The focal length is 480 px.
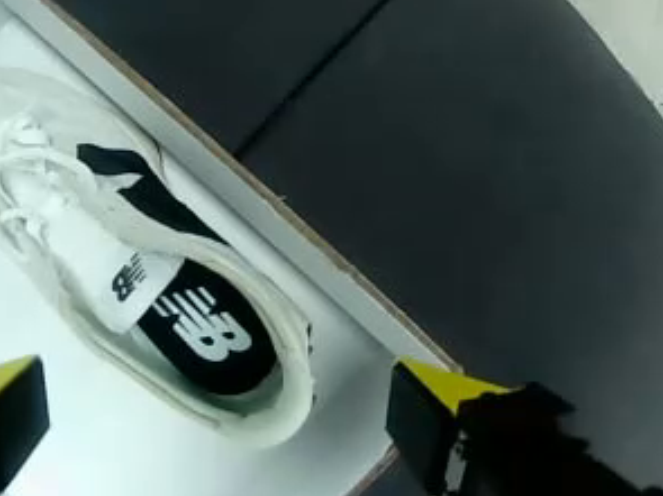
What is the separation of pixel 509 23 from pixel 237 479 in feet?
1.40

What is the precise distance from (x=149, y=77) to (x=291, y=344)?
20.7 cm

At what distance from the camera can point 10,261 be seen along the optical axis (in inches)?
10.53

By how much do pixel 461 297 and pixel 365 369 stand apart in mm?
91

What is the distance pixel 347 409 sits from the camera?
0.30 metres

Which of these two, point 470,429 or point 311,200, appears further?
point 311,200

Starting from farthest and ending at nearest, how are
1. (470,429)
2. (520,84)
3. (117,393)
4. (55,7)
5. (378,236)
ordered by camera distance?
(520,84) → (378,236) → (117,393) → (55,7) → (470,429)

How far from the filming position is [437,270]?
34.4 cm

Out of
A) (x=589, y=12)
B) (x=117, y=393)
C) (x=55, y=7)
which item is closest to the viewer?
(x=55, y=7)

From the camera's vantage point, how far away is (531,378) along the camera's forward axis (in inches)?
14.48

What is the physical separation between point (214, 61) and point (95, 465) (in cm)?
30.2

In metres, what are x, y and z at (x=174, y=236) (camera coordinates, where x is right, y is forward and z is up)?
(-0.072, 0.211, 0.005)

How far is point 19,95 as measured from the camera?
0.22 metres

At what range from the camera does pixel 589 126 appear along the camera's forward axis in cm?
38.8

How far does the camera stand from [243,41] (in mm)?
311

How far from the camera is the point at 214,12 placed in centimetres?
30.5

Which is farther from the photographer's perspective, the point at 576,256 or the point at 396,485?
the point at 576,256

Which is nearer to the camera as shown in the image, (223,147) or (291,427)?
(291,427)

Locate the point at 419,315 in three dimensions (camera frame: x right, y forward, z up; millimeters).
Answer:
(65, 341, -49)

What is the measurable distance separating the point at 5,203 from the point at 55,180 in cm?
2.9

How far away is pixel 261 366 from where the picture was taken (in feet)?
0.88

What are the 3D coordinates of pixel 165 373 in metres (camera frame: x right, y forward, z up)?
(-0.085, 0.235, -0.069)

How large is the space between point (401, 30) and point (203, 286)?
243 millimetres
